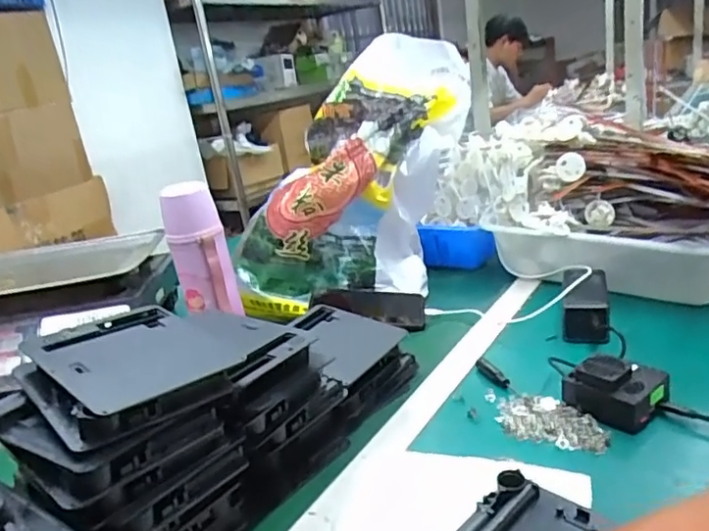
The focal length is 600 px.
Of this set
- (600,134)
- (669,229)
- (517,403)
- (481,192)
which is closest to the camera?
(517,403)

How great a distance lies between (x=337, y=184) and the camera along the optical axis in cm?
84.8

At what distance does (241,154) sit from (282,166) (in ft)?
0.681

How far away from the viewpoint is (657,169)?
0.758 meters

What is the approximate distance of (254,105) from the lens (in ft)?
7.911

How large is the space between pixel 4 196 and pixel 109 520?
174.7 cm

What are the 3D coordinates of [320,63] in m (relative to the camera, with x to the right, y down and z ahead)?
(-0.153, -0.911, 2.684)

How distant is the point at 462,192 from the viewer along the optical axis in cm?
108.1

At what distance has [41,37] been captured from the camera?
1723mm

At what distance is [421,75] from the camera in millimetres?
962

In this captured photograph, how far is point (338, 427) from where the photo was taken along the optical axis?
594mm

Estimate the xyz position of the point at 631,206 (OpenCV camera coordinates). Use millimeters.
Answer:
(395, -85, 834)

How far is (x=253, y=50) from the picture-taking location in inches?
92.33

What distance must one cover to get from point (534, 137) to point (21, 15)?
1440mm

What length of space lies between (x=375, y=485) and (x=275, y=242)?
419mm

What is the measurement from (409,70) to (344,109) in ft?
0.441

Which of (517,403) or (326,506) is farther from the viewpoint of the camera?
(517,403)

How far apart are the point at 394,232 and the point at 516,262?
0.191 m

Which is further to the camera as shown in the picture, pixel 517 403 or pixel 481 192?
pixel 481 192

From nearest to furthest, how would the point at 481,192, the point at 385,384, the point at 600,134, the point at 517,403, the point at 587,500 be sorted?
the point at 587,500
the point at 517,403
the point at 385,384
the point at 600,134
the point at 481,192

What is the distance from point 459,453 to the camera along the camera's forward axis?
52.9cm

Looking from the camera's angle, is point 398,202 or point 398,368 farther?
point 398,202

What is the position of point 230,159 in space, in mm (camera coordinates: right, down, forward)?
(-482, -417, 2352)
